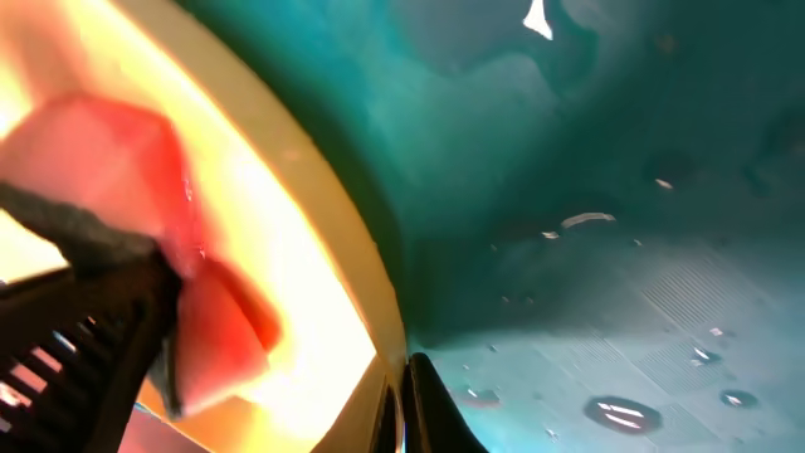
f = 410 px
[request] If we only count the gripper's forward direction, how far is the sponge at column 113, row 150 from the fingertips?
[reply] 0.021 meters
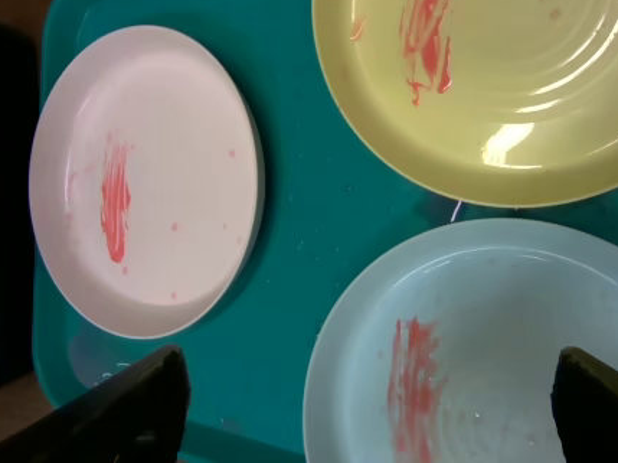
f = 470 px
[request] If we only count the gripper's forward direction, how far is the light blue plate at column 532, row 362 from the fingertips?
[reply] 0.088 meters
